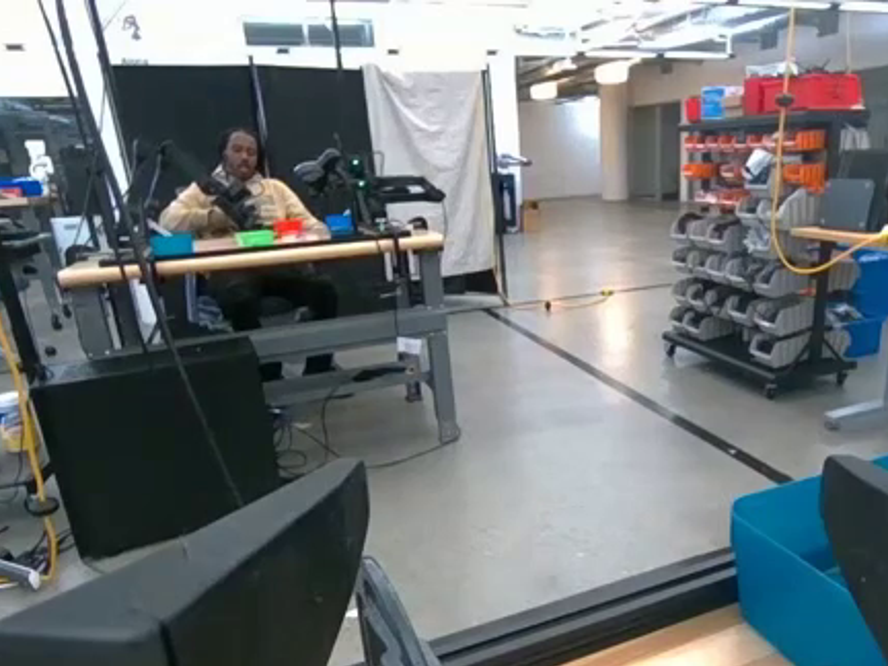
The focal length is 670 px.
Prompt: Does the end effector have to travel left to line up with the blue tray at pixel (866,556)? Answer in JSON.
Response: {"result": false}

